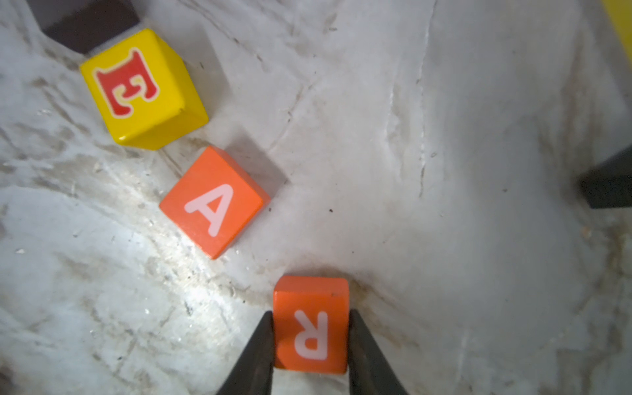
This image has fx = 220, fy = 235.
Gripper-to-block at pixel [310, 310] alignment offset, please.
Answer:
left: 0.1 centimetres, then up: 1.4 centimetres
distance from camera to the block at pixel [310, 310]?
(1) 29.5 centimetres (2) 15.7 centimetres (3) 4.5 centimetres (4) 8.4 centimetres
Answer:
(4)
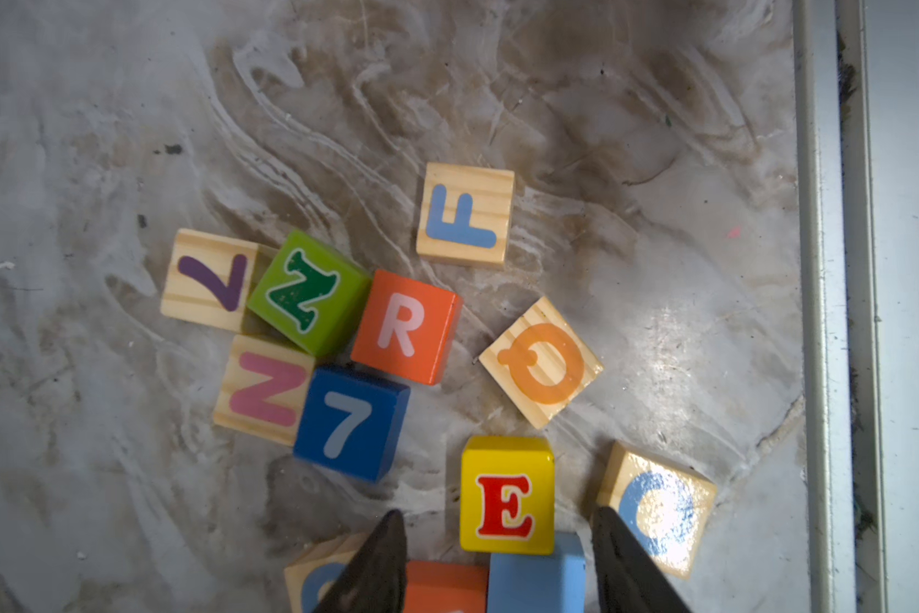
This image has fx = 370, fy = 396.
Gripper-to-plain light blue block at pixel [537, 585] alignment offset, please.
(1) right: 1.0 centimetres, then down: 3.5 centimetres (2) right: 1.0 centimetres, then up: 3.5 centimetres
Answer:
(1)
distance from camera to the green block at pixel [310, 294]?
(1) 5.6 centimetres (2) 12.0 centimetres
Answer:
(2)
